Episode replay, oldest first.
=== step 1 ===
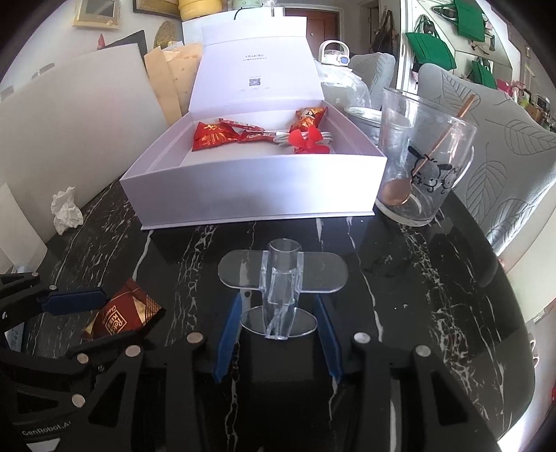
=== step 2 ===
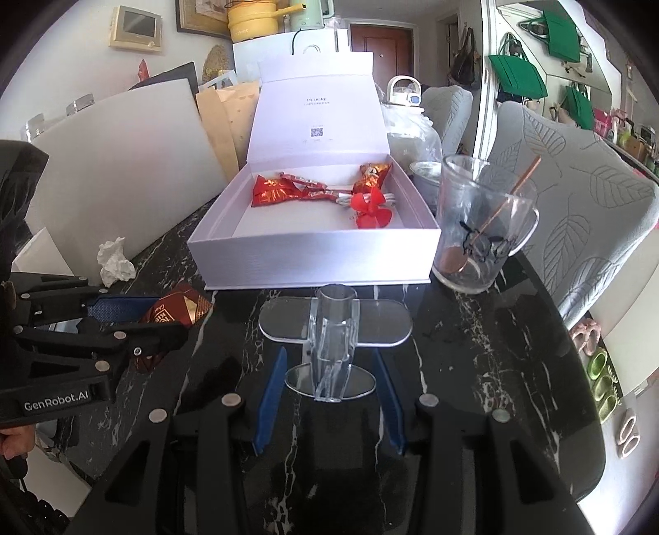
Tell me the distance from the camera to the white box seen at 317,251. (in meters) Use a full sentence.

From the viewpoint of this photo, the white box seen at 317,251 is 0.207 metres away.

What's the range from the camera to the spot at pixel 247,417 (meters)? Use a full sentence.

The estimated depth of the spot at pixel 247,417 from the camera is 0.072 metres.

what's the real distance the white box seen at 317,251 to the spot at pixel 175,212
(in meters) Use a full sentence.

In the real scene, the white box seen at 317,251 and the spot at pixel 175,212 are separated by 0.282 metres, point to point.

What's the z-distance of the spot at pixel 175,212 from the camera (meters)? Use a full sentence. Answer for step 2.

Looking through the camera, the spot at pixel 175,212 is about 0.338 metres away.

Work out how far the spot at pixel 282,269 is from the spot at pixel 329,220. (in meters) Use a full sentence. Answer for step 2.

Going straight from the spot at pixel 282,269 to the spot at pixel 329,220 covers 0.118 metres.

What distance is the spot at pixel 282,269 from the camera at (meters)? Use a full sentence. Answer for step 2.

The distance between the camera and the spot at pixel 282,269 comes out to 0.220 metres.

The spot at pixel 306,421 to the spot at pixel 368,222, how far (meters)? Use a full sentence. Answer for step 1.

The vector from the spot at pixel 306,421 to the spot at pixel 368,222 has a length of 0.161 metres.

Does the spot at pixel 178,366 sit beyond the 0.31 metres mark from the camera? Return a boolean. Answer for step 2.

false

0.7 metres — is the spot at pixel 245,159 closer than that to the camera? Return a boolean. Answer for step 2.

true

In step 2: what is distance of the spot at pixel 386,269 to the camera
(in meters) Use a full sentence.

The camera is separated from the spot at pixel 386,269 by 0.220 metres.

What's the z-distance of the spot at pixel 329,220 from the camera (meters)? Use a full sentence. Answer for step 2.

The depth of the spot at pixel 329,220 is 0.308 metres.

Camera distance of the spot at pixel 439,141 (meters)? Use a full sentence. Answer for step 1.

The spot at pixel 439,141 sits 0.102 metres from the camera.

